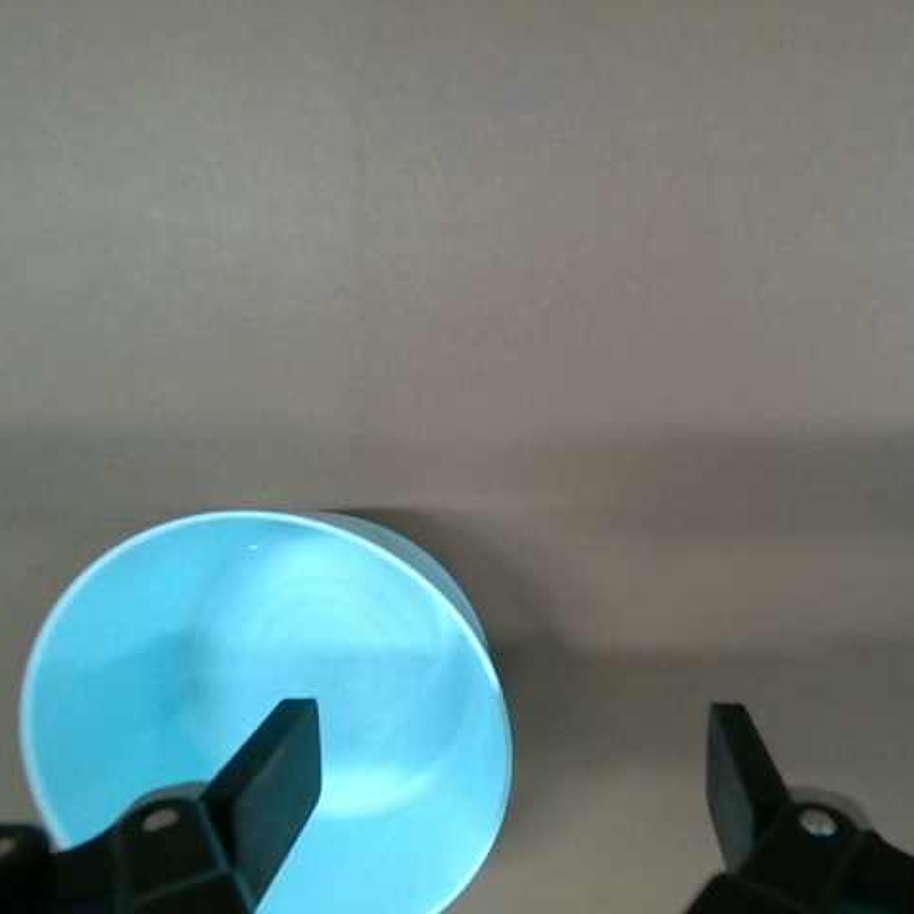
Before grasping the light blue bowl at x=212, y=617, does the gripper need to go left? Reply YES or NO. YES.
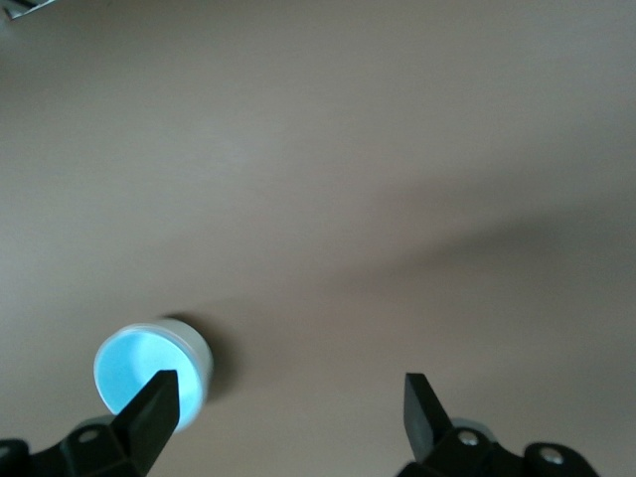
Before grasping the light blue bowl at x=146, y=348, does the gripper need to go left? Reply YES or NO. YES.
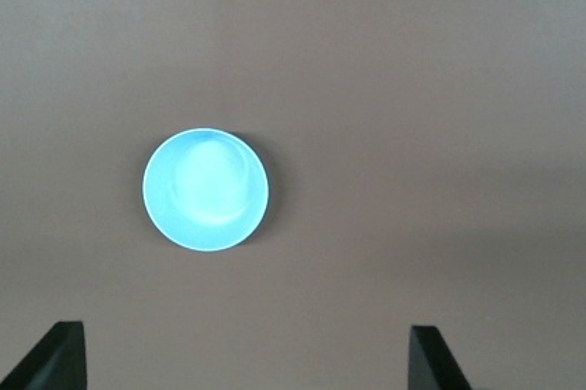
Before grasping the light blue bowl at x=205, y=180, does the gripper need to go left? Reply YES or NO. YES.
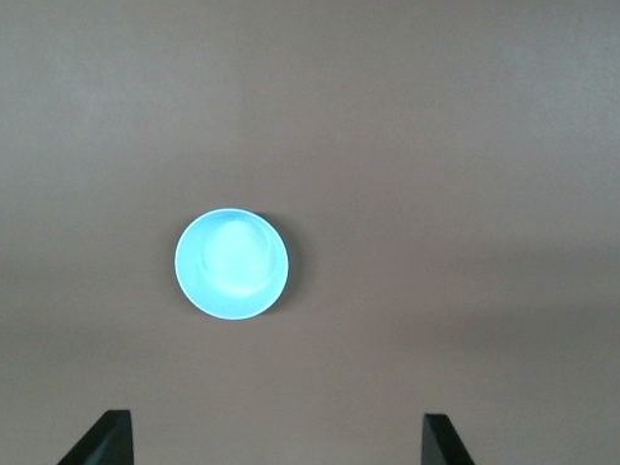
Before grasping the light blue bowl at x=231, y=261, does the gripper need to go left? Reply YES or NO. YES.
